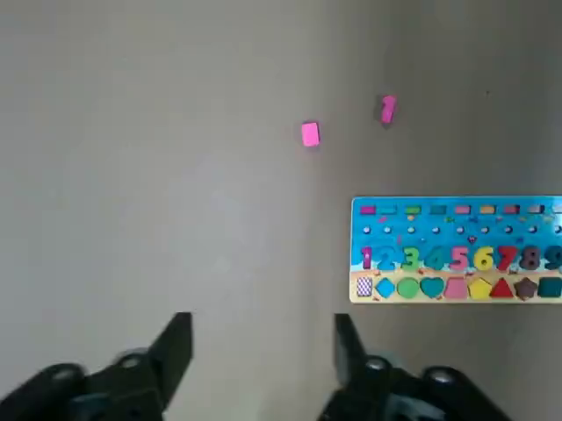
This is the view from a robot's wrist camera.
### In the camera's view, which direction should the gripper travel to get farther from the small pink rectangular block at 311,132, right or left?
Left

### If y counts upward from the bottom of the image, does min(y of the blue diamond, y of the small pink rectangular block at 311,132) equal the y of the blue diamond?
Yes

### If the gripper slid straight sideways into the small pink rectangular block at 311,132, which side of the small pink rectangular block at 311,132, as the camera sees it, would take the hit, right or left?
Left

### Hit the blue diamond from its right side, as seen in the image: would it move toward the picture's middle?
Yes

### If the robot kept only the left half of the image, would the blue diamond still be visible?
No

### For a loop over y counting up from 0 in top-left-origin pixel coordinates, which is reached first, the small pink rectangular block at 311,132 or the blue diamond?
The small pink rectangular block

